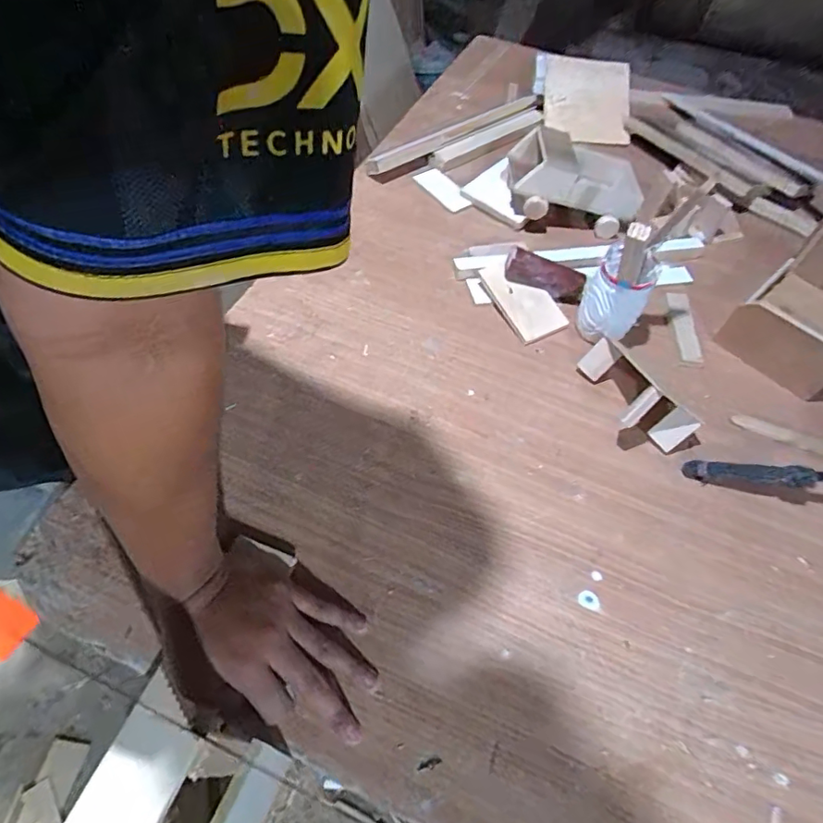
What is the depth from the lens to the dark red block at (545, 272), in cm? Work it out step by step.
Edge pixels: (505, 261), (582, 292)
Actual span parallel to the image plane ≈ 9.9 cm
Span in the image = √((582 − 505)² + (292 − 261)²) = 83 px
Focal length ≈ 530 px
Distance = focal length × actual span / span in the image = 530 × 9.9 / 83 = 63.2 cm
